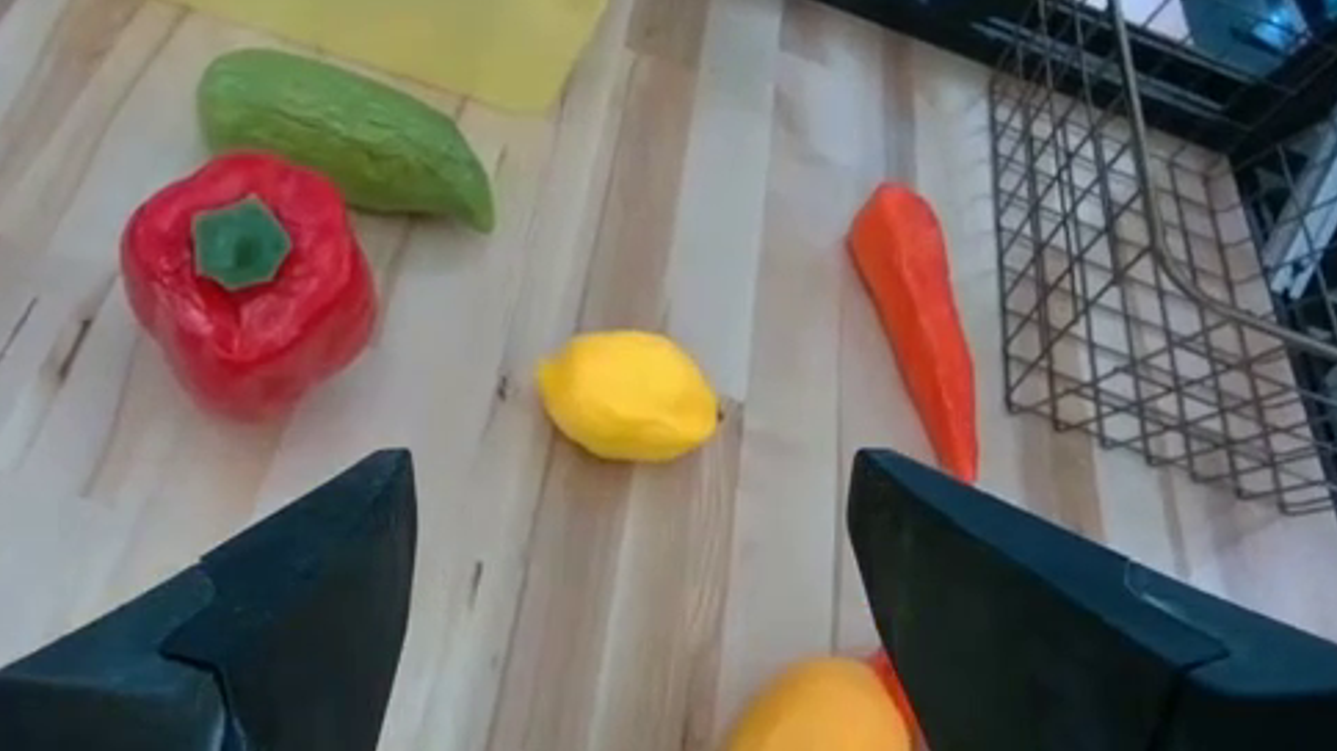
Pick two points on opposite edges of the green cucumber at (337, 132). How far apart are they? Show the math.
Physical size ≈ 12.2 cm
Edges: (201, 78), (489, 193)
Size in pixels = √((489 − 201)² + (193 − 78)²) = 310 px
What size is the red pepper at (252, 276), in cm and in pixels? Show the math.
Physical size ≈ 7.5 cm
Edges: (186, 179), (322, 378)
Size in pixels = √((322 − 186)² + (378 − 179)²) = 241 px
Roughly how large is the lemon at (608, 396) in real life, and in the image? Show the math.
Physical size ≈ 6.4 cm
Edges: (542, 396), (714, 396)
Size in pixels = 714 − 542 = 172 px
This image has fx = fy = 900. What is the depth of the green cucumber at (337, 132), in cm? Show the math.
Distance from the camera = focal length × physical size ÷ size in pixels = 900 × 12.2 ÷ 310 = 35.4 cm
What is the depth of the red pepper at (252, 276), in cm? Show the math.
Distance from the camera = focal length × physical size ÷ size in pixels = 900 × 7.5 ÷ 241 = 28.0 cm
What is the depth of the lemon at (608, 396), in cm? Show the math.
Distance from the camera = focal length × physical size ÷ size in pixels = 900 × 6.4 ÷ 172 = 33.5 cm
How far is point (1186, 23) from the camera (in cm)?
61.5
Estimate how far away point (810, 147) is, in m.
0.48
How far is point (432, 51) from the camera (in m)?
0.41
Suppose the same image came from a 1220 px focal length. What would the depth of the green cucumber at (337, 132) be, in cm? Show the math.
Distance from the camera = focal length × physical size ÷ size in pixels = 1220 × 12.2 ÷ 310 = 48.0 cm
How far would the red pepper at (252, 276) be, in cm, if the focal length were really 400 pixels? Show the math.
Distance from the camera = focal length × physical size ÷ size in pixels = 400 × 7.5 ÷ 241 = 12.4 cm
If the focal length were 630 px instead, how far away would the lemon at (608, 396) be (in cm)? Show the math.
Distance from the camera = focal length × physical size ÷ size in pixels = 630 × 6.4 ÷ 172 = 23.4 cm
